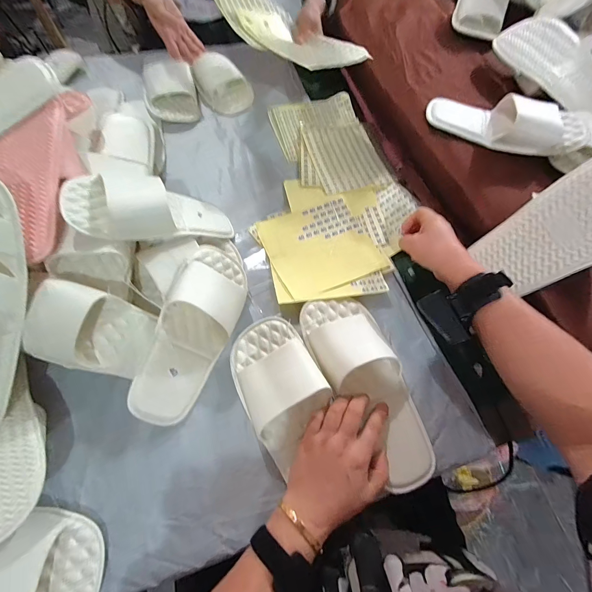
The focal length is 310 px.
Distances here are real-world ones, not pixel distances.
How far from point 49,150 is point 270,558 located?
0.523 m

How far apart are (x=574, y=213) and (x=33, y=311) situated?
63.4 centimetres

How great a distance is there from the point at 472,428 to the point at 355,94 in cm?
63.9

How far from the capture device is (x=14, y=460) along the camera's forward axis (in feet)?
1.047

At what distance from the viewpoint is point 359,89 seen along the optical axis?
24.42 inches

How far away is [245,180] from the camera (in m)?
0.578

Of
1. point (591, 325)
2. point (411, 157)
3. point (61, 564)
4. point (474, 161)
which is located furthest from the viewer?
point (411, 157)

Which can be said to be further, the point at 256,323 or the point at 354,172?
the point at 354,172

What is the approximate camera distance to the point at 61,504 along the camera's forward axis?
1.095 ft

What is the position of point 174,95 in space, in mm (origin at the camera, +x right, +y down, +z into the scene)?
(-245, -403, 626)

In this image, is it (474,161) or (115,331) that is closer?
(115,331)

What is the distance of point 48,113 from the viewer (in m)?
0.395

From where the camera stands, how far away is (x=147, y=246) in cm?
48.1

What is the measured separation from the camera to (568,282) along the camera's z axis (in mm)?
391

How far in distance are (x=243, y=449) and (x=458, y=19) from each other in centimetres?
90.6

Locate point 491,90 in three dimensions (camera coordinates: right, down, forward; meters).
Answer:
(0.356, -0.375, 0.568)

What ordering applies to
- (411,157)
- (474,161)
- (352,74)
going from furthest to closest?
(352,74)
(411,157)
(474,161)

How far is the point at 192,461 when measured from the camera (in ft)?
1.219

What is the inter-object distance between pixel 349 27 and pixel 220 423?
817mm

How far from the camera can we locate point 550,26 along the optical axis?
550 millimetres

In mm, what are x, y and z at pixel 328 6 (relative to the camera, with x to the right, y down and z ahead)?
(68, -598, 642)

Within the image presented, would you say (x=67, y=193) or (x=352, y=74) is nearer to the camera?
(x=67, y=193)

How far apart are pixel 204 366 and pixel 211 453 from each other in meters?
0.104
